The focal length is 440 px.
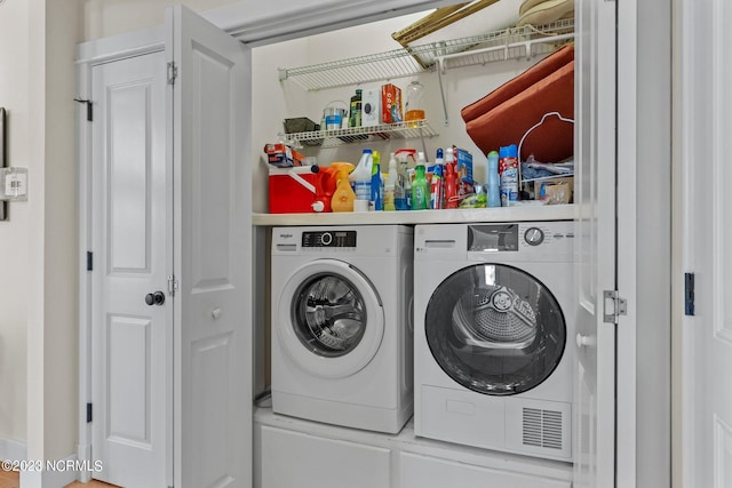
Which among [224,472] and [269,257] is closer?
[224,472]

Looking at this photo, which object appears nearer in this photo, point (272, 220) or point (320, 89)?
point (272, 220)

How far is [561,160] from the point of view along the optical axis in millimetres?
1994

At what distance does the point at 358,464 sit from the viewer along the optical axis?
5.96 feet

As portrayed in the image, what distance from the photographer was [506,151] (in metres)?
1.92

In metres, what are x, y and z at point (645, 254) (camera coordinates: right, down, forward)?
(0.61, 0.02, 0.95)

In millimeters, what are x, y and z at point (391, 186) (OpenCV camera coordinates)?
(130, -289, 2211)

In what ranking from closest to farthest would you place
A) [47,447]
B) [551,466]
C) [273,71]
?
[551,466], [47,447], [273,71]

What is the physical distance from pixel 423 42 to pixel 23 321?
2.62 m

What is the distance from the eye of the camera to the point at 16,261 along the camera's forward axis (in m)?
2.20

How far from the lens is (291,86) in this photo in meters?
2.71

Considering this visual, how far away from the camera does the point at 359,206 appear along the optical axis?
81.4 inches

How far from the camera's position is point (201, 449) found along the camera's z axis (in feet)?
5.42

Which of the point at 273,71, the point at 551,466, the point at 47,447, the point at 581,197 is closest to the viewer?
the point at 581,197

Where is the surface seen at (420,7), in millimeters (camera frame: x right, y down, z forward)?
(207, -901, 1665)

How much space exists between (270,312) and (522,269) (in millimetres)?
1303

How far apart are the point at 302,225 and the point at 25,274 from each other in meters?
1.43

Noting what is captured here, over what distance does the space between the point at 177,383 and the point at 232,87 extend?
120 cm

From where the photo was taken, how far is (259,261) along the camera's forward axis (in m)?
2.22

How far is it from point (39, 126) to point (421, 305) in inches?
71.9

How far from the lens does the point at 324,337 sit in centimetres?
203

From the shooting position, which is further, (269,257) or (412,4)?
(269,257)

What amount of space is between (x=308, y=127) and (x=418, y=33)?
2.63 feet
